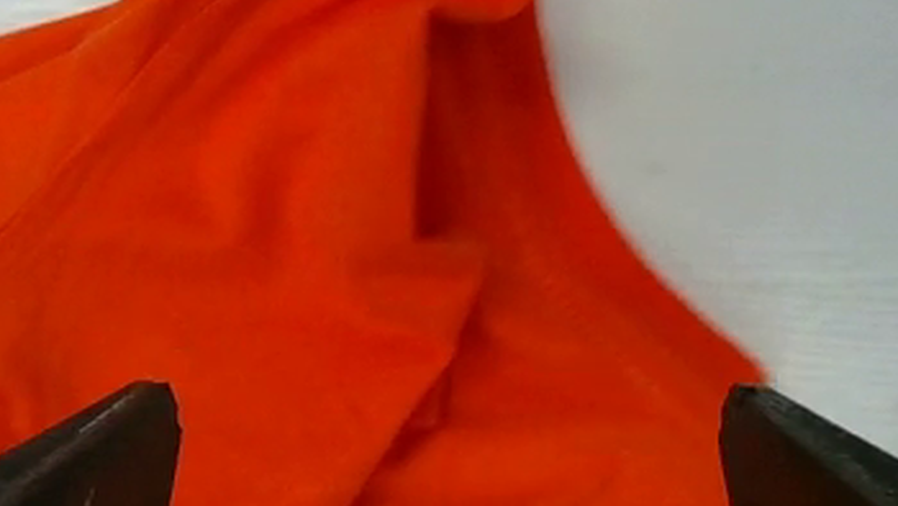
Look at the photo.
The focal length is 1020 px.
In the pointing direction, the distance still to close between the jaws and the orange cloth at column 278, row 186 is 10 cm.
With the gripper as reference, the orange cloth sits to the left.
